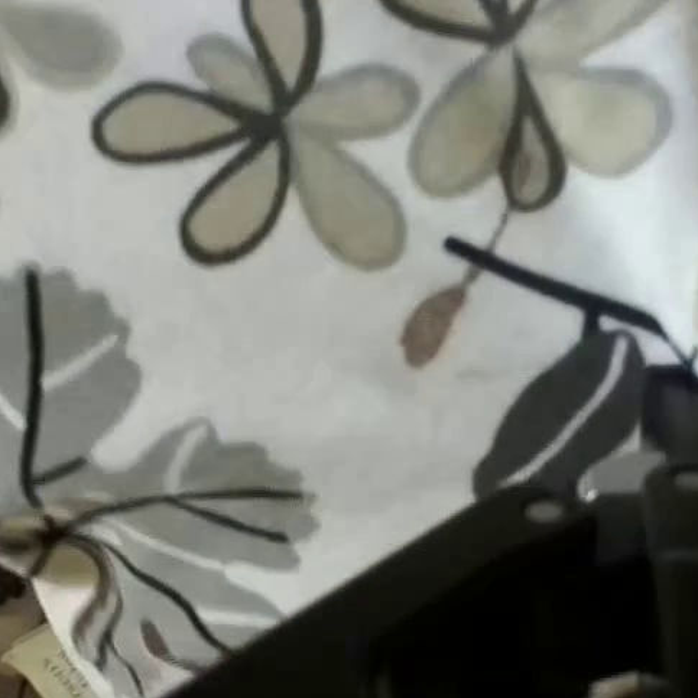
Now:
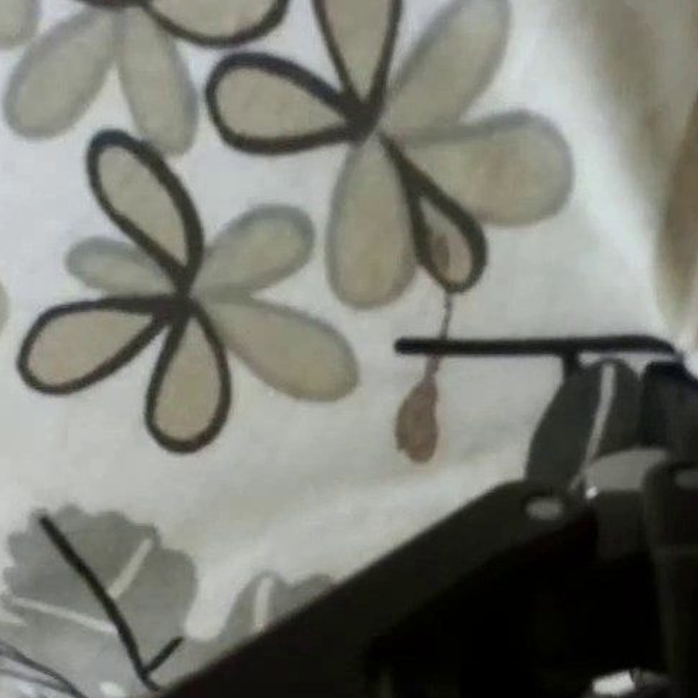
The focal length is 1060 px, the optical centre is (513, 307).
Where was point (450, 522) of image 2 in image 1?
on the gripper
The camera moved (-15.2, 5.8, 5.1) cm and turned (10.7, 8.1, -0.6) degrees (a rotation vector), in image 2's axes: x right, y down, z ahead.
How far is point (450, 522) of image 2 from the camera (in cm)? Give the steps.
Match in image 1: it moves with the camera, so can't triangulate
Depth by eye ≈ 11.9 cm
